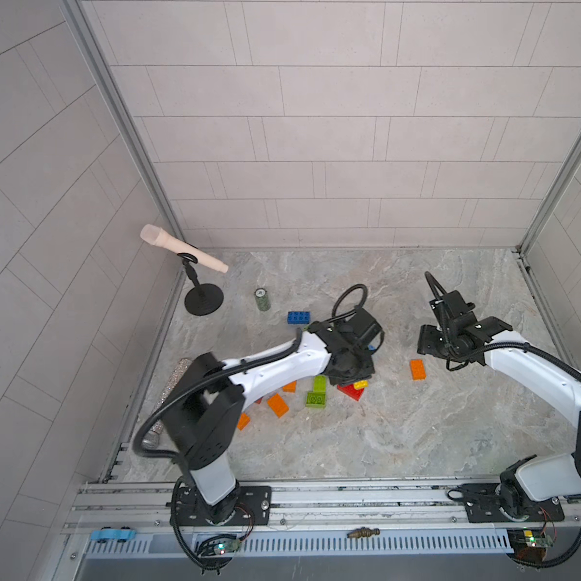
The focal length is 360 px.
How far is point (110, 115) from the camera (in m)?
0.861
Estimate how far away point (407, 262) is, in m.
1.179
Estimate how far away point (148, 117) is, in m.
0.897
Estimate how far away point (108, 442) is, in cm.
85.4
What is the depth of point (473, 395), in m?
0.893
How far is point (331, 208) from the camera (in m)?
1.125
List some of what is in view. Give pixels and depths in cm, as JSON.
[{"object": "green battery cell", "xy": [262, 299], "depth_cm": 101.4}, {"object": "blue clip on rail", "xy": [103, 532], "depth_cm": 67.6}, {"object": "brass fitting", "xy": [358, 532], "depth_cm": 69.7}, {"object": "lime lego brick upside down", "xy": [314, 398], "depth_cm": 86.6}, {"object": "beige microphone", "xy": [153, 233], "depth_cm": 84.5}, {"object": "black microphone stand", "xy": [204, 298], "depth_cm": 105.9}]
